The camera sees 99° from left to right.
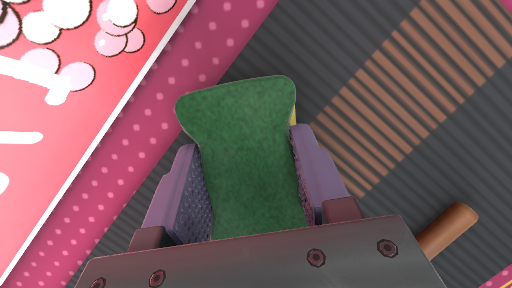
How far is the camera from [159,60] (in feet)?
0.462

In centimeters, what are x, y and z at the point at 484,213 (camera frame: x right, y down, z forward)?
(16.1, 4.9, 15.7)

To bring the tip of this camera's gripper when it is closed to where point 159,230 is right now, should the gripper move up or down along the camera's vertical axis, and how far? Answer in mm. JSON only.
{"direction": "down", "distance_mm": 22}

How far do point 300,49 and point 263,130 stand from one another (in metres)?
0.058

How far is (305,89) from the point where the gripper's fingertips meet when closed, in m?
0.056

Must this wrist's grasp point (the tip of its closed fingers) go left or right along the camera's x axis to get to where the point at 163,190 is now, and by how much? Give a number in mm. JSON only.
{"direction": "left", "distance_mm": 36}

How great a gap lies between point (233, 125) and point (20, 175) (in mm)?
128

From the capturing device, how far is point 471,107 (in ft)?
0.456

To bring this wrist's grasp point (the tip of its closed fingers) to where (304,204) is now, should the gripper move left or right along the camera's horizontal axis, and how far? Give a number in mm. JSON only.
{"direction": "right", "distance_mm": 28}

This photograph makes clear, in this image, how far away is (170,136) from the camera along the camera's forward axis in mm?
153

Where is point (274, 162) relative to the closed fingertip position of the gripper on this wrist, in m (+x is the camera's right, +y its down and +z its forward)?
(0.014, 0.001, -0.013)

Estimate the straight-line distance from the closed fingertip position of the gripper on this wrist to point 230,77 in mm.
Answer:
53

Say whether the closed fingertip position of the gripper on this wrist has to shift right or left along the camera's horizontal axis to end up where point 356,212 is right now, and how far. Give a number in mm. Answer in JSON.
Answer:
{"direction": "right", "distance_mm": 36}

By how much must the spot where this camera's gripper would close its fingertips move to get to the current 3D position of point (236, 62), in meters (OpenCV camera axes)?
(-0.008, -0.059, 0.006)

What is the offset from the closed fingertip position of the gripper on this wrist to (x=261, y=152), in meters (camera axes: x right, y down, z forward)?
(0.007, -0.005, -0.014)

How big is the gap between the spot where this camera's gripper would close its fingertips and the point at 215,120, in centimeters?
3.2

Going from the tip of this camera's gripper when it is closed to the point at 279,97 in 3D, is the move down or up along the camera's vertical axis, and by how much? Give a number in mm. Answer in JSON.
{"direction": "up", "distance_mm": 32}

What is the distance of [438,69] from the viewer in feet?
0.440

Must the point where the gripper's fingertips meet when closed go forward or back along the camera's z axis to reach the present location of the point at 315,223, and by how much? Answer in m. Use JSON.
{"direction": "back", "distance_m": 0.048}

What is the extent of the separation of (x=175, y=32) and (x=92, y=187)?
12.7cm
